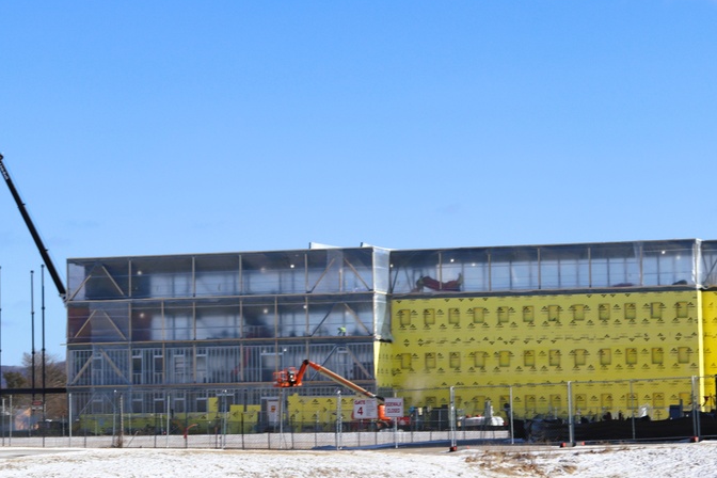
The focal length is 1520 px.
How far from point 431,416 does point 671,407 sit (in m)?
21.2

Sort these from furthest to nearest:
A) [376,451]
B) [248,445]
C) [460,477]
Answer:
[248,445], [376,451], [460,477]

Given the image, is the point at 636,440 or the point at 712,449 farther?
the point at 636,440

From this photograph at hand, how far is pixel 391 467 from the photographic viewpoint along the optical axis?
34268 mm

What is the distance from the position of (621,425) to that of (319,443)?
44.7 ft

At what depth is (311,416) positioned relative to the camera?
79087 mm

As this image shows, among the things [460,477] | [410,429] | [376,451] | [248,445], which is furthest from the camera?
[410,429]

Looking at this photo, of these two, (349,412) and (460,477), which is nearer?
(460,477)

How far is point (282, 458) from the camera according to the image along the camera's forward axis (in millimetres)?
34604

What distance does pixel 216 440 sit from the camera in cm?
5492

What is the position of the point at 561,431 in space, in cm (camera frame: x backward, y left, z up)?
(-4992, -667, -632)

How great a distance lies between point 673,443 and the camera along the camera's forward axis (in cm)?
4593

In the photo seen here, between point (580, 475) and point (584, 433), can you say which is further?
point (584, 433)

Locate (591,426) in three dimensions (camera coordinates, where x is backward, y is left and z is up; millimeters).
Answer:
(-49418, -7579, -6087)

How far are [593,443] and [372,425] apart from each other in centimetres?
1924

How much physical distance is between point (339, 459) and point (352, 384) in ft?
130

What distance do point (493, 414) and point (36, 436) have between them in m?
22.2

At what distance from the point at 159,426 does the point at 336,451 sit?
1499 inches

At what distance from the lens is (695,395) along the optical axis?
4523 centimetres

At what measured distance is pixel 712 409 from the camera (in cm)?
6154

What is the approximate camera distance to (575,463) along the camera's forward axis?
38.8 metres

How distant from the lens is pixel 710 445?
41.9 meters

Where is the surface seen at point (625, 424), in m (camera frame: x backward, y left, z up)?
(-48.63, -8.55, -5.92)
